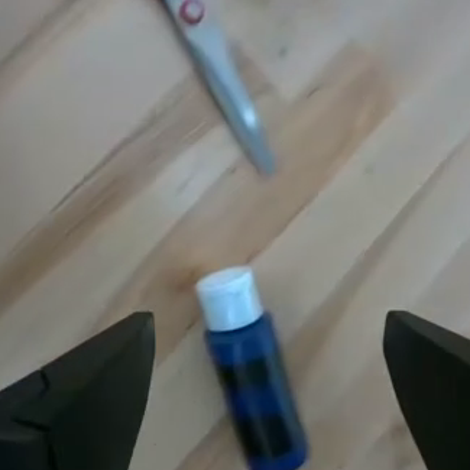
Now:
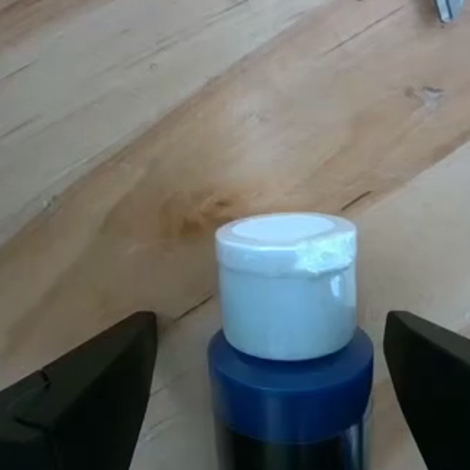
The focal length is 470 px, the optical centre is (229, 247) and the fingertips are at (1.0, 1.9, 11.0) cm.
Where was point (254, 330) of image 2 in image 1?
[222, 320]
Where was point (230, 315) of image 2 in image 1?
[210, 318]
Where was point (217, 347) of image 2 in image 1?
[206, 335]
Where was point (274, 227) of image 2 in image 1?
[219, 277]
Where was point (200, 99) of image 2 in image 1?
[171, 233]
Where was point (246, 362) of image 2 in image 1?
[220, 336]
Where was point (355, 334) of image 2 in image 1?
[263, 311]
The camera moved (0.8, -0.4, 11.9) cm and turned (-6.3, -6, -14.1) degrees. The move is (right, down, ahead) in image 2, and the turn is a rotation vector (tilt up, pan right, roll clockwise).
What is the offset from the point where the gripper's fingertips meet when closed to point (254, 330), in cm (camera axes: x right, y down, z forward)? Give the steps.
In image 1: (222, 320)
Lens distortion: small
With the camera's turn undone = (222, 320) rotated by (6.3, 6, 14.1) degrees = (260, 270)
Shift in y = 270 - 330 = -60 px
Pixels from centre = 270 - 247 = 23 px
Depth = (focal length * move down - pixels from centre * move ahead) / shift = (470 * (-0.4) - 23 * 11.9) / (-60) = (-188 - 273.7) / (-60) = -461.7 / (-60) = 7.7 cm
Right of the camera = (x - centre x) * depth / focal length = (254 - 229) * 7.7 / 470 = 0.4 cm
Down from the camera = (y - centre y) * depth / focal length = (330 - 247) * 7.7 / 470 = 1.4 cm
Offset = (right, down, depth) - fingertips = (0.4, 1.4, 7.7) - (1.0, 1.9, 11.0) = (-0.6, -0.5, -3.3) cm
Between the fingers? maybe
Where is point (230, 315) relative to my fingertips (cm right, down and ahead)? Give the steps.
In image 1: (210, 318)
Lens distortion: small
With the camera's turn undone = (210, 318) rotated by (6.3, 6, 14.1) degrees = (248, 266)
Shift in y = 266 - 315 = -49 px
Pixels from centre = 266 - 247 = 19 px
Depth = (focal length * move down - pixels from centre * move ahead) / shift = (470 * (-0.4) - 19 * 11.9) / (-49) = (-188 - 226.1) / (-49) = -414.1 / (-49) = 8.5 cm
Right of the camera = (x - centre x) * depth / focal length = (230 - 229) * 8.5 / 470 = 0.0 cm
Down from the camera = (y - centre y) * depth / focal length = (315 - 247) * 8.5 / 470 = 1.2 cm
Offset = (right, down, depth) - fingertips = (0.0, 1.2, 8.5) - (1.0, 1.9, 11.0) = (-1.0, -0.7, -2.5) cm
Between the fingers? maybe
